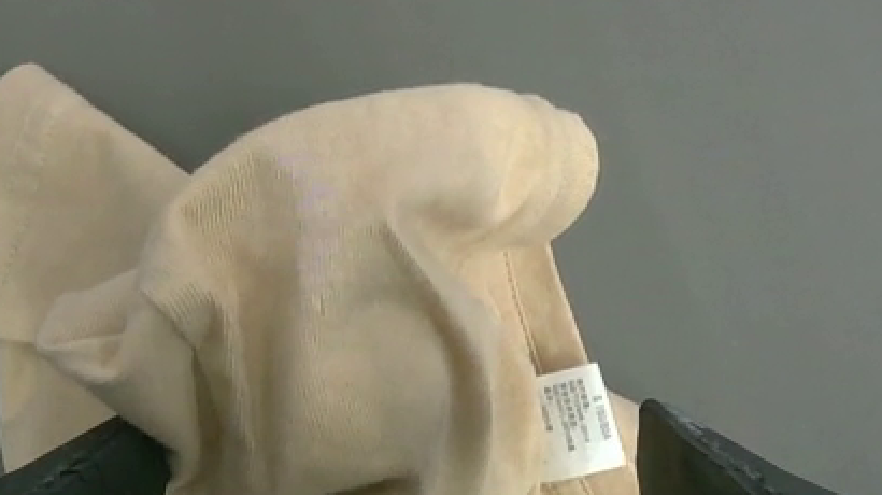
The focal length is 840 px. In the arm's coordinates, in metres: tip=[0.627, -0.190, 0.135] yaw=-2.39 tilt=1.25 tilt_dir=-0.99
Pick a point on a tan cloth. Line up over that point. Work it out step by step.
Tan cloth: pixel (349, 446)
Going straight down, the gripper lands at: (380, 433)
Error right in the image ≈ -0.006 m
Error up in the image ≈ -0.003 m
Image right, in the arm's axes = (cos(yaw), sin(yaw)) = (cos(-2.39), sin(-2.39)) = (-0.731, -0.683)
Image up, in the arm's axes = (-sin(yaw), cos(yaw)) = (0.683, -0.731)
Move = error right × image right + error up × image up = -0.006 × (-0.731, -0.683) + (-0.003) × (0.683, -0.731) = (0.002, 0.006) m
Target = tip + move = (0.627, -0.190) + (0.002, 0.006) = (0.629, -0.184) m
Length of the move = √(0.002² + 0.006²) = 0.006 m
Lined up before moving (within 0.02 m)? 0.006 < 0.02, so yes
